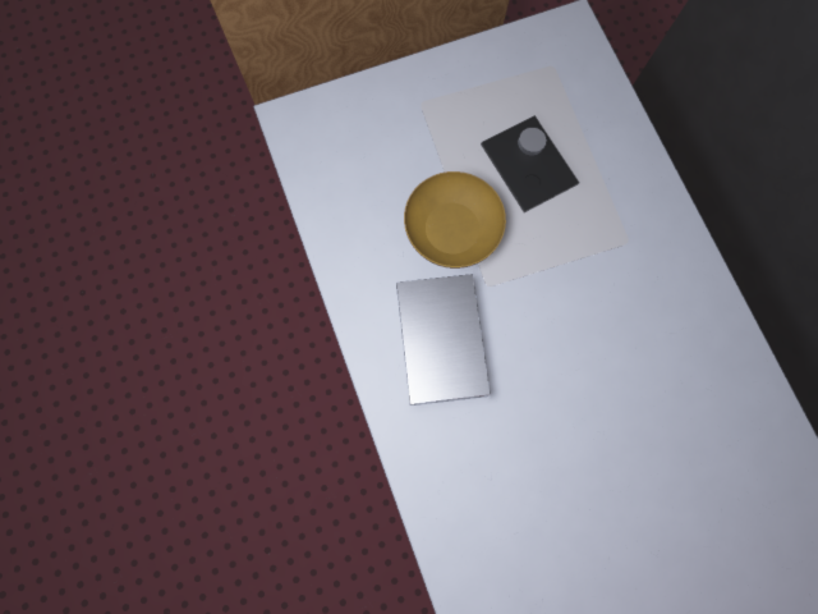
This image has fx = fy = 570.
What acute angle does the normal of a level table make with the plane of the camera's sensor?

77°

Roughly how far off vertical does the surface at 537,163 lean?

90°

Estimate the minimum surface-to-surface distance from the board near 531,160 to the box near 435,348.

14.5 centimetres

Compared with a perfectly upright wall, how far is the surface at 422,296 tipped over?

90°

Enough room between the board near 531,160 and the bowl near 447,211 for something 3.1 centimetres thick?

yes

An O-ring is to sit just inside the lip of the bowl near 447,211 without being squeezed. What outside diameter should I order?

15.3 centimetres

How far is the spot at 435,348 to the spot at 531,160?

35.7 centimetres

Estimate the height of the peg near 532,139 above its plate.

1.2 centimetres

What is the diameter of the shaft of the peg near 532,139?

4.3 centimetres

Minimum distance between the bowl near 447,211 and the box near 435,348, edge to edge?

1.1 centimetres

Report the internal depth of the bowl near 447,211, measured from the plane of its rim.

4.1 centimetres

